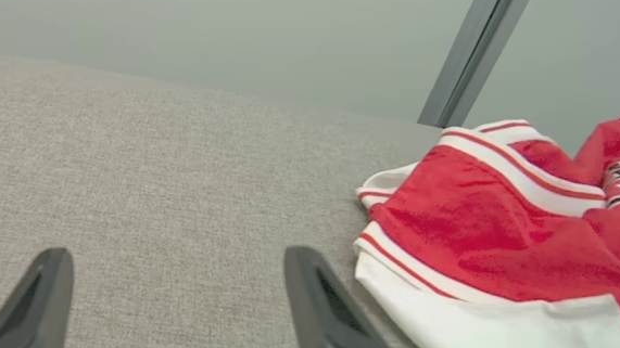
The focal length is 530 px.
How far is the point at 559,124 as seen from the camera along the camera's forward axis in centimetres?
83.6

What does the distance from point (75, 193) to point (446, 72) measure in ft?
2.008

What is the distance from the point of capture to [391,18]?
719 millimetres

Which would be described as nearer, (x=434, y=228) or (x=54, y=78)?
(x=434, y=228)

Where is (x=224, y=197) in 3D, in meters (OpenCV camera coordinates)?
(-0.045, 0.013, 0.282)

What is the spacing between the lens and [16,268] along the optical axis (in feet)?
0.654

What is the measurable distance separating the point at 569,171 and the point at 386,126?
0.522 feet

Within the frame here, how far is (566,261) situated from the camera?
0.256m

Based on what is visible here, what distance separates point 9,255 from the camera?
204mm

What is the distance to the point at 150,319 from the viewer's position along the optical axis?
0.199 meters

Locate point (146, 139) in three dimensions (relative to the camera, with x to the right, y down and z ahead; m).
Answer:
(-0.099, -0.022, 0.318)

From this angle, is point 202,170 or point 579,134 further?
point 579,134

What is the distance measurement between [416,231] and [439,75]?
539mm

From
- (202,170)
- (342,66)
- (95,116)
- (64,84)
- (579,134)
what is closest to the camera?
(202,170)

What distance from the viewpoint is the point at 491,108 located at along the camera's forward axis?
81.1cm

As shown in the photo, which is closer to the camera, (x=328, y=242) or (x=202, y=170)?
(x=328, y=242)

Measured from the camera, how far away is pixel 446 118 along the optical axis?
81.0 cm

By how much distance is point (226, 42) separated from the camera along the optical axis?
703mm

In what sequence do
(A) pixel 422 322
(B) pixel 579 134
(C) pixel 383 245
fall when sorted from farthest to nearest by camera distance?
1. (B) pixel 579 134
2. (C) pixel 383 245
3. (A) pixel 422 322

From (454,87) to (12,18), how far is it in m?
0.593

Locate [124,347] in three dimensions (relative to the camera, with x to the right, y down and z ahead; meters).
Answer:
(-0.068, 0.064, 0.184)

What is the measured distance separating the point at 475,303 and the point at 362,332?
0.576ft

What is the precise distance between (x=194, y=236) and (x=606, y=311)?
17.0 centimetres
